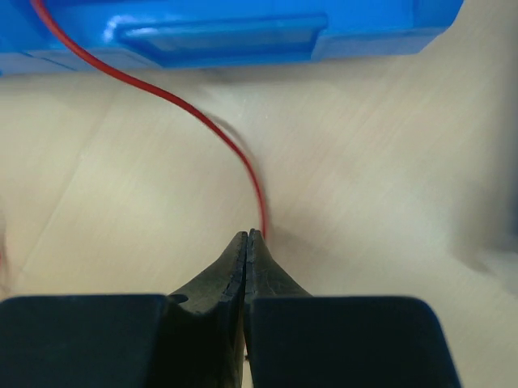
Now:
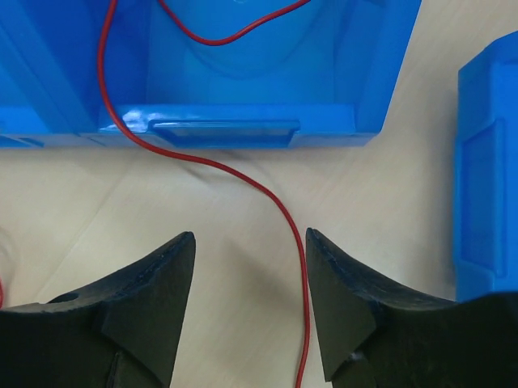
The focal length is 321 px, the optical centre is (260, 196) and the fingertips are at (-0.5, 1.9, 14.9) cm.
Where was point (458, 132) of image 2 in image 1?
out of view
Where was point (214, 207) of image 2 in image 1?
[220, 145]
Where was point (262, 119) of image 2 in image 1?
[273, 15]
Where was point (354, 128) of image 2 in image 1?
[412, 22]
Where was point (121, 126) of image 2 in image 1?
[65, 40]
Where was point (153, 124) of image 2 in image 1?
[121, 33]
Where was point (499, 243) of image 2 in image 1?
out of view
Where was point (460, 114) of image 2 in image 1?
out of view
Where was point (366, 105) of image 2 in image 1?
out of view
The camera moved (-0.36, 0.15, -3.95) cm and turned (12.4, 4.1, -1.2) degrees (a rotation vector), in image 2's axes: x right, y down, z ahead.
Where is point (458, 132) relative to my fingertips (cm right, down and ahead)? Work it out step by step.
In image 1: out of view, so can't triangulate
Estimated depth ≈ 17.9 cm
Right of the camera ≈ 11.2 cm
Down from the camera ≈ -3.6 cm
Offset = (right, down, depth) - fingertips = (11.2, -3.6, 17.9) - (-0.5, 1.9, 14.9) = (11.7, -5.5, 3.0) cm
If I closed now, would that point be between the fingertips? no
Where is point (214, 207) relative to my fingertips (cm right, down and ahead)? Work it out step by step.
In image 1: (220, 145)
Lens distortion: small
Corrected for the turn = (220, 145) rotated by (-12.4, -4.1, 1.2) degrees = (197, 214)
Disparity in x = 197 - 214 = -17 px
Pixels from centre = 197 - 260 = -63 px
Depth = (focal length × move right - pixels from centre × move ahead) / disparity = (321 × (-0.36) - (-63) × (-3.95)) / (-17) = (-115.56 - 248.85) / (-17) = -364.41 / (-17) = 21.4 cm
Right of the camera = (x - centre x) × depth / focal length = (214 - 260) × 21.4 / 321 = -3.1 cm
Down from the camera = (y - centre y) × depth / focal length = (207 - 196) × 21.4 / 321 = 0.7 cm
Offset = (right, down, depth) - fingertips = (-3.1, 0.7, 21.4) - (-0.5, 1.9, 14.9) = (-2.6, -1.2, 6.5) cm
If I closed now, would that point be between the fingertips? no
